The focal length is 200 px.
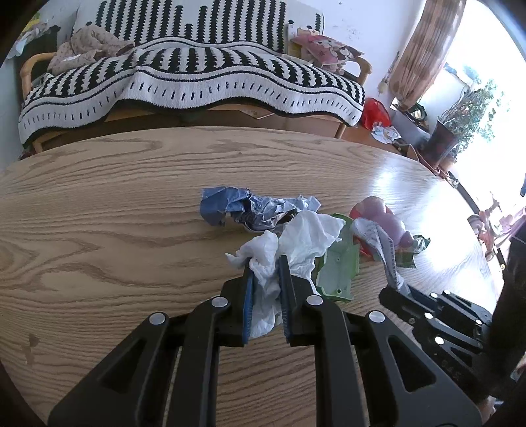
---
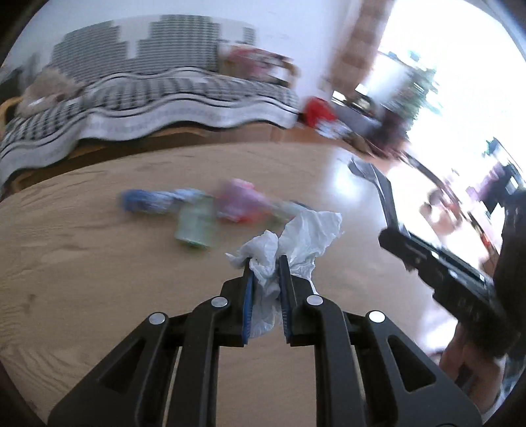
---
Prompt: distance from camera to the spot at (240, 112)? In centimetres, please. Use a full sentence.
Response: The distance from the camera to the spot at (240, 112) is 90.5 cm.

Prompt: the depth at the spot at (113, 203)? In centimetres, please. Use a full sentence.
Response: By my estimate, the spot at (113, 203) is 26.4 cm from the camera.

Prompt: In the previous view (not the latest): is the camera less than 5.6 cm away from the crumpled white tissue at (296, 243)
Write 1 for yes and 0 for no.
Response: 0

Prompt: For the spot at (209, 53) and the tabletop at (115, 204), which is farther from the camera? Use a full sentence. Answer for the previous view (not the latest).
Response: Between the tabletop at (115, 204) and the spot at (209, 53), the one that lies farther from the camera is the spot at (209, 53).

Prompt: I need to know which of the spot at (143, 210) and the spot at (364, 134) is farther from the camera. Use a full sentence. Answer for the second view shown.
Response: Given the spot at (143, 210) and the spot at (364, 134), the farther one from the lens is the spot at (364, 134).

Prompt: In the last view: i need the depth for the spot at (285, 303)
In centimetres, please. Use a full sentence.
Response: The camera sees the spot at (285, 303) at a depth of 7.9 cm.

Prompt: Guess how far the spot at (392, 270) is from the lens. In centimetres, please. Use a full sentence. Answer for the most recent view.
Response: The camera sees the spot at (392, 270) at a depth of 30.7 cm.

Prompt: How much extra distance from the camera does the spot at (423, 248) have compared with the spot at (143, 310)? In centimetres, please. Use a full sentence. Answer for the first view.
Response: The spot at (423, 248) sits deeper in the scene than the spot at (143, 310), by 10.5 cm.

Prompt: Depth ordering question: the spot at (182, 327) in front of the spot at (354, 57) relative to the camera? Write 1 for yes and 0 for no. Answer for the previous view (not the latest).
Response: 1

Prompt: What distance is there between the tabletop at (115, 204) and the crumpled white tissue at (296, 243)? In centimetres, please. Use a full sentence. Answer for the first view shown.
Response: The 3D distance between the tabletop at (115, 204) and the crumpled white tissue at (296, 243) comes to 17.6 cm.

